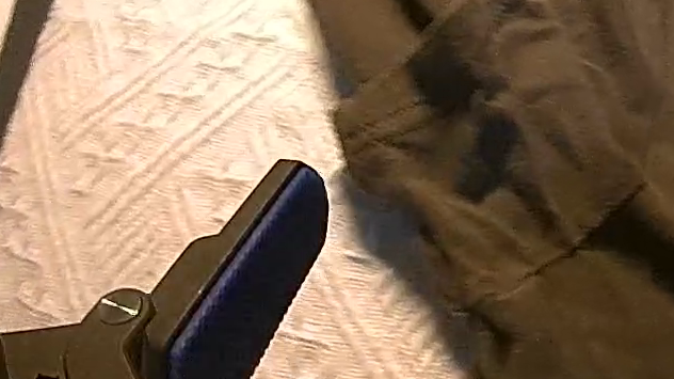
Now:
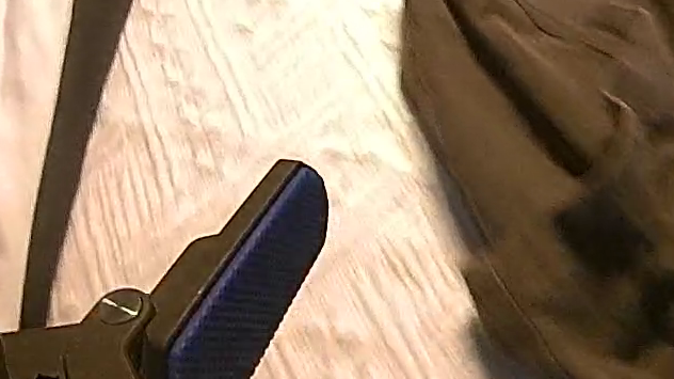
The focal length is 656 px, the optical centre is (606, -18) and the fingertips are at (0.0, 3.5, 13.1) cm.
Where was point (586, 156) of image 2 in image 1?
[447, 31]
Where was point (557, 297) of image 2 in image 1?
[408, 137]
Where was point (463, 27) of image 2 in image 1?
out of view
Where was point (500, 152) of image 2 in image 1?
[374, 27]
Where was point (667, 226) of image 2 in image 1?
[511, 88]
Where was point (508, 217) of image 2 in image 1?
[373, 74]
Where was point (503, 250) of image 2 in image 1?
[365, 97]
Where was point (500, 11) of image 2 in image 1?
out of view
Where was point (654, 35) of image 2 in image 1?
out of view
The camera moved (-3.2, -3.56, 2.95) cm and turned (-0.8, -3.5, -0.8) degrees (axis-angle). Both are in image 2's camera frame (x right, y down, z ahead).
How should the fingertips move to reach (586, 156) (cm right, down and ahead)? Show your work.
In image 1: (447, 31)
Lens distortion: small
Without the rotation = (447, 31) rotated by (0.8, 3.5, 0.8) degrees = (488, 19)
Disparity in y = 19 − 156 = -137 px
Pixels from centre = 19 − (-18) = 37 px
Depth = (focal length × move down − pixels from centre × move ahead) / disparity = (656 × (-3.56) − 37 × 2.95) / (-137) = (-2335.36 − 109.15) / (-137) = -2444.51 / (-137) = 17.8 cm
Right of the camera ≈ -0.6 cm
Down from the camera ≈ 4.9 cm
Offset = (right, down, depth) − fingertips = (-0.6, 4.9, 17.8) − (0.0, 3.5, 13.1) = (-0.6, 1.4, 4.7) cm
Would closing now pinch that exact spot? no
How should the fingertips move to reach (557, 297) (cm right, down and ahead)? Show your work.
In image 1: (408, 137)
Lens distortion: too large to triangulate
Estimated depth ≈ 14.1 cm
Right of the camera ≈ -1.2 cm
Down from the camera ≈ 7.4 cm
Offset = (right, down, depth) − fingertips = (-1.2, 7.4, 14.1) − (0.0, 3.5, 13.1) = (-1.2, 3.9, 1.0) cm
Would closing now pinch that exact spot? no
